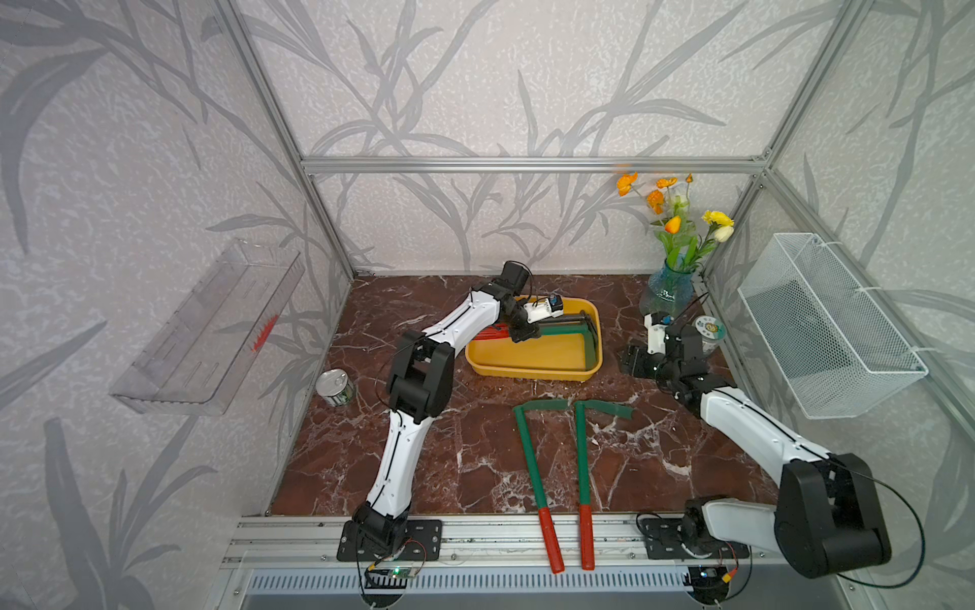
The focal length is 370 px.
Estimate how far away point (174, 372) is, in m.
0.630
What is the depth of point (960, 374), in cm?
57.1
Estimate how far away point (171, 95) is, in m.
0.628
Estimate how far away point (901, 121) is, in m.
0.663
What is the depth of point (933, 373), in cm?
57.9
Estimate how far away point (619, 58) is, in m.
0.801
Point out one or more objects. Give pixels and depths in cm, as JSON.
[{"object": "white wire mesh basket", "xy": [849, 364], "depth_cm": 61.0}, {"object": "tin can", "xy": [333, 385], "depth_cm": 91.9}, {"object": "artificial flower bouquet", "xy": [684, 245], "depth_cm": 96.5}]
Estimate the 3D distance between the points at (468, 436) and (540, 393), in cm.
20.9
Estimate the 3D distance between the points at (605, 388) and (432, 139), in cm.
77.0
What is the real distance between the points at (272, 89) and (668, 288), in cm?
107.3
